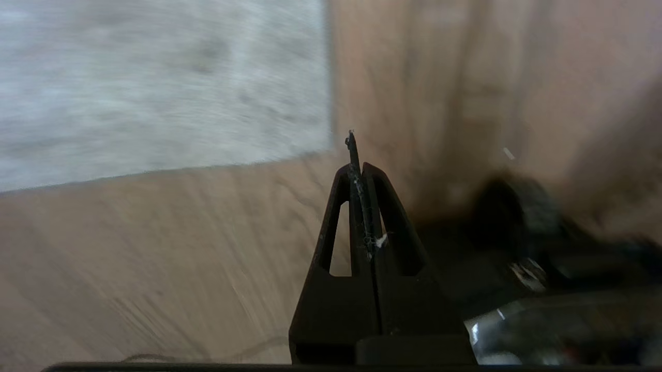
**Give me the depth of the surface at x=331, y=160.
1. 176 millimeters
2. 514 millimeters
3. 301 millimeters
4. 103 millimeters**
2

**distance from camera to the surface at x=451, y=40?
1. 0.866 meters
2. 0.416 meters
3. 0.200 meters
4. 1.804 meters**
2

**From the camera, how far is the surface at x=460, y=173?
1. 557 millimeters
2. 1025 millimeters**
1

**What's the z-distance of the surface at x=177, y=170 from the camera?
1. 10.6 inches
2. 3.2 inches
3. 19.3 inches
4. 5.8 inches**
3

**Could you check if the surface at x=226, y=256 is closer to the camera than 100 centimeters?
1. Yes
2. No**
1

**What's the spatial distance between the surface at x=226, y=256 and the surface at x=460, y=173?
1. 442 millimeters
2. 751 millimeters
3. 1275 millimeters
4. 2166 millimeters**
1

